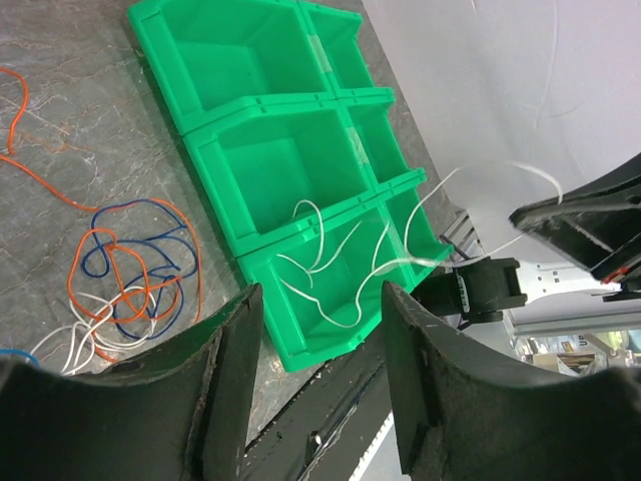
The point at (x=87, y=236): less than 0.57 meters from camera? Yes.
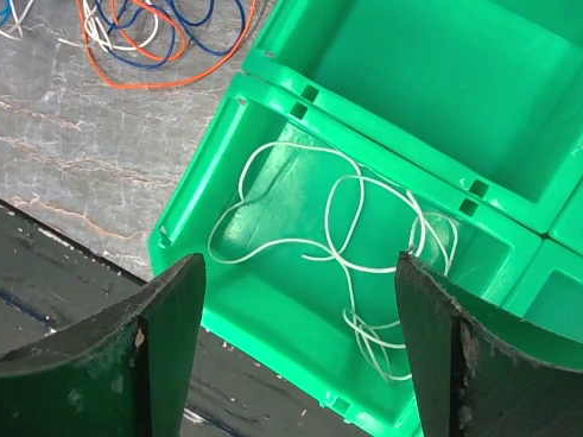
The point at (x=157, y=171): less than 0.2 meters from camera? No.
